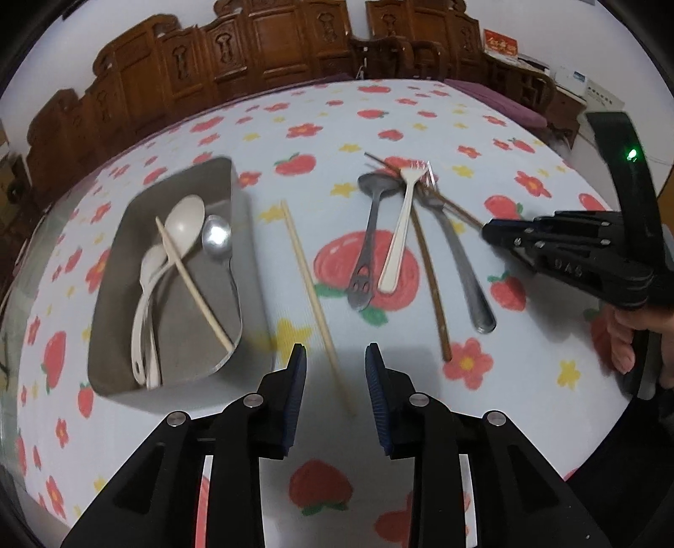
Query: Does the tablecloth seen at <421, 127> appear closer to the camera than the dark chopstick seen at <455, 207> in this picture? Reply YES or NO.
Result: NO.
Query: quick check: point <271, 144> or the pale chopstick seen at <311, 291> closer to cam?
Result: The closer one is the pale chopstick seen at <311, 291>.
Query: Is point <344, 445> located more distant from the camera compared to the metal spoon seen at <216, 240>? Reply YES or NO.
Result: NO.
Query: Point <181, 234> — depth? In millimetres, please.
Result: That's 204 millimetres.
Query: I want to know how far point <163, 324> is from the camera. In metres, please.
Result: Depth: 0.174 metres.
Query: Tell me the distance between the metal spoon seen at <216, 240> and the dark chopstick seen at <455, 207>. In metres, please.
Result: Estimated: 0.215 metres.
